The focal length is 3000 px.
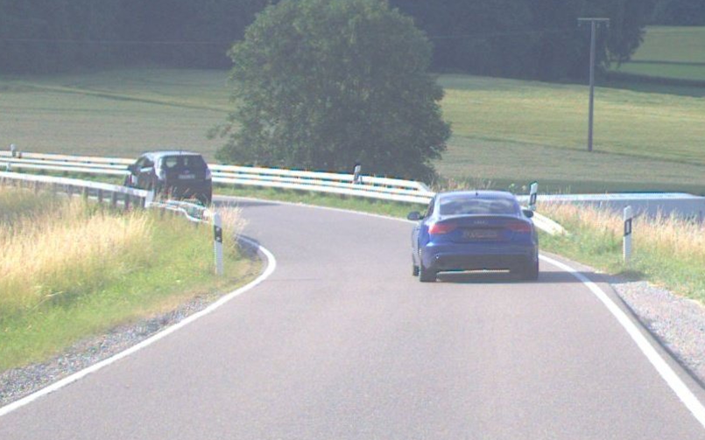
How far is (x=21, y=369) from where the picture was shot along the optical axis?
26.0m

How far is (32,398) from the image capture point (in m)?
23.8

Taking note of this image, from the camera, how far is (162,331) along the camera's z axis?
32.8 m

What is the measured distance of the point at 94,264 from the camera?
4136 cm
